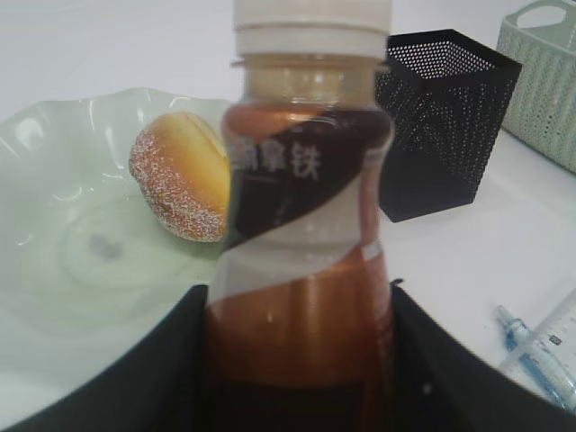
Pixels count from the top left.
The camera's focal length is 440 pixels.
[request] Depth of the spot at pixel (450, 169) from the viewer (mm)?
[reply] 310 mm
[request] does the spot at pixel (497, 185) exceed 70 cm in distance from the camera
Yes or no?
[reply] no
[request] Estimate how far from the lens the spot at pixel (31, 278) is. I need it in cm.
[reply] 26.8 cm
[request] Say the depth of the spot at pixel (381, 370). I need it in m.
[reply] 0.095 m
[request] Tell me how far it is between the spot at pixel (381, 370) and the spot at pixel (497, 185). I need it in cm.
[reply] 30.6 cm
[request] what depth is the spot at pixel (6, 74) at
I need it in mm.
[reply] 488 mm
